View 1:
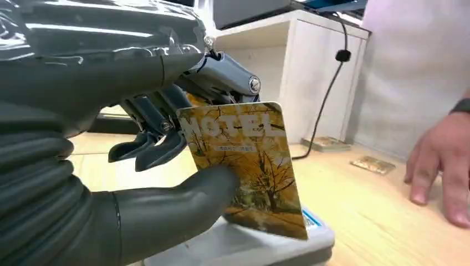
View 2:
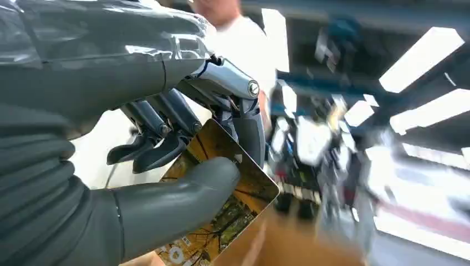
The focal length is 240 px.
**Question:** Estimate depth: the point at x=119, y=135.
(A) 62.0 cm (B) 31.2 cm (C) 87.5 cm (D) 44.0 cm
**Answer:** A

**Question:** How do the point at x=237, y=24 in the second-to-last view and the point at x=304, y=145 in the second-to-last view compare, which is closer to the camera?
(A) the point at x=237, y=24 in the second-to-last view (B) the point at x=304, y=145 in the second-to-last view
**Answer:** B

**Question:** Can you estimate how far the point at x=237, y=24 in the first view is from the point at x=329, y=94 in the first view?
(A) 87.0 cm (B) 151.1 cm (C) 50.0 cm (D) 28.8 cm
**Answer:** D

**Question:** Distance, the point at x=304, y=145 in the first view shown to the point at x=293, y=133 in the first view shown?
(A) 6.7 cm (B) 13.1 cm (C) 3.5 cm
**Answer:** C

